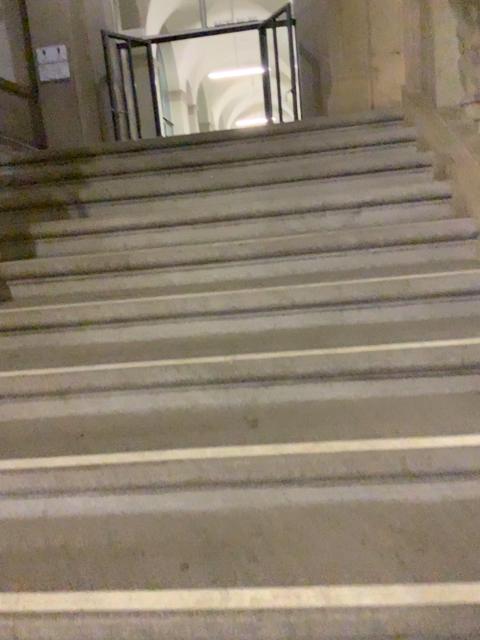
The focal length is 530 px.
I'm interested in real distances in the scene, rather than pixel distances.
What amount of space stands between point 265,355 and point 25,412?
0.76 meters

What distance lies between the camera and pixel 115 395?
1655 mm

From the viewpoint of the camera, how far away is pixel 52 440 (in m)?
1.51

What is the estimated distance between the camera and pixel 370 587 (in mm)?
1022

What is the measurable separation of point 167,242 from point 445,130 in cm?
143

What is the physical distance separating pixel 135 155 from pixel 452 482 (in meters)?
2.67

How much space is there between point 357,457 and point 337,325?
0.57 metres

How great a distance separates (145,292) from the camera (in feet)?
6.63

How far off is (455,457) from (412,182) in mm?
1560

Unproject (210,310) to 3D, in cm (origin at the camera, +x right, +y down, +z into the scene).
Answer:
(-10, -1, 188)

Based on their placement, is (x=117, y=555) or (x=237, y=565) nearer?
(x=237, y=565)

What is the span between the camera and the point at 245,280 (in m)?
2.00

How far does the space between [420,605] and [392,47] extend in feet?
9.65

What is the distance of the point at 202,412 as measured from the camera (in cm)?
156

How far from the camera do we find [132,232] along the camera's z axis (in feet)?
7.83

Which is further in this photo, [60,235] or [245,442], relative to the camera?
[60,235]

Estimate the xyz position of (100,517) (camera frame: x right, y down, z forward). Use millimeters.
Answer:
(-354, 521, 1348)

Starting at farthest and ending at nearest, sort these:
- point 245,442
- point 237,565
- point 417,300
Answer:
1. point 417,300
2. point 245,442
3. point 237,565

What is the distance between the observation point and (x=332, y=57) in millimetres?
3416

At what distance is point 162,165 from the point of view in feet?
10.0

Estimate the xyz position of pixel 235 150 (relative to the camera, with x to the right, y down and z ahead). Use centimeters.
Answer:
(-2, -93, 301)

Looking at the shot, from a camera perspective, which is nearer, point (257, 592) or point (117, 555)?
point (257, 592)

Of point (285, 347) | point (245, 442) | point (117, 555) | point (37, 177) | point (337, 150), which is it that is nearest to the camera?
point (117, 555)
